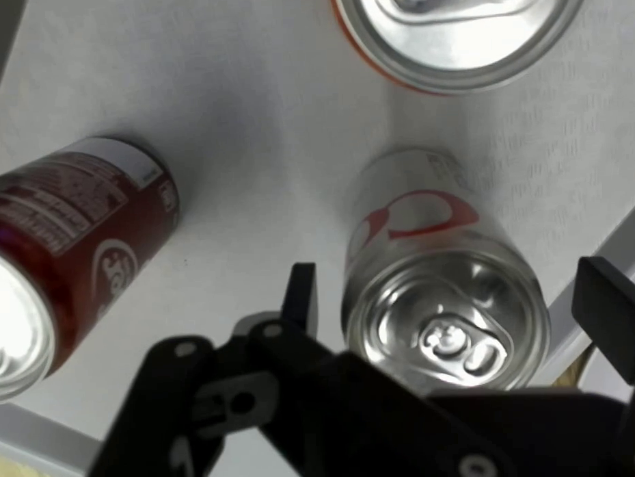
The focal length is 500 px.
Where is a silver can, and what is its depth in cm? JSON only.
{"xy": [450, 37], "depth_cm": 10.7}
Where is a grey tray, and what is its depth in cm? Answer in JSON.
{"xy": [213, 70], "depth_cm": 20.7}
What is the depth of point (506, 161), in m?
0.221
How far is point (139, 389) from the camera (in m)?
0.094
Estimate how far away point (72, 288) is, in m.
0.139
